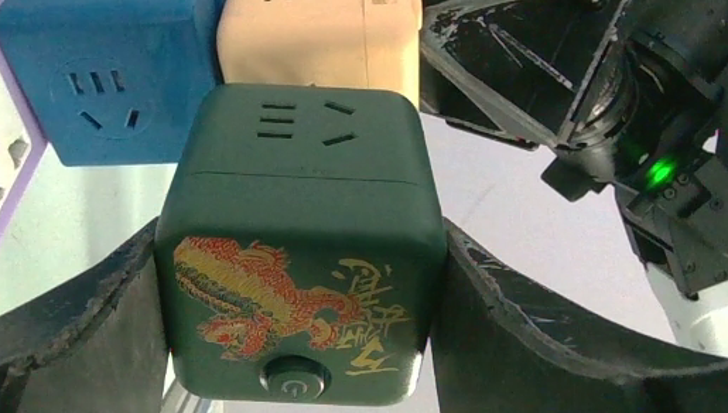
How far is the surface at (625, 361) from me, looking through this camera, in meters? 0.068 meters
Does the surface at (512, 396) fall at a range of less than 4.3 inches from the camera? yes
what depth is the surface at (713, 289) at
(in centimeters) 34.4 centimeters
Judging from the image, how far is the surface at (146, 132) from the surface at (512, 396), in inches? 5.7 inches
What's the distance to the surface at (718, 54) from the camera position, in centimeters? 31.8 centimeters
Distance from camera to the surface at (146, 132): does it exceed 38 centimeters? no
